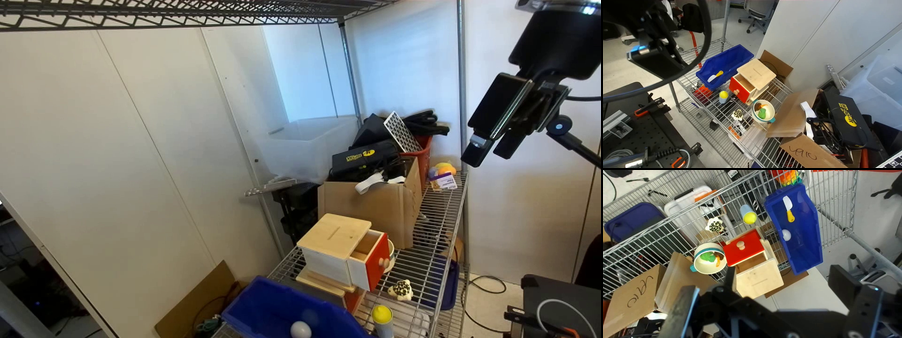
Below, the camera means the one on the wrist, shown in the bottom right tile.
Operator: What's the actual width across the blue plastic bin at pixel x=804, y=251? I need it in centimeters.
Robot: 13.4 cm
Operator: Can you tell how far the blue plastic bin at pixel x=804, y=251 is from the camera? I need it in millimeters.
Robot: 765 mm
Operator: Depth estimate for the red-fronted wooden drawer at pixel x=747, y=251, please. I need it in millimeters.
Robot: 493 mm
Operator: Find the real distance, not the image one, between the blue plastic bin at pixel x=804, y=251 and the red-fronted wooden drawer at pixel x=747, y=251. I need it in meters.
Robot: 0.369 m
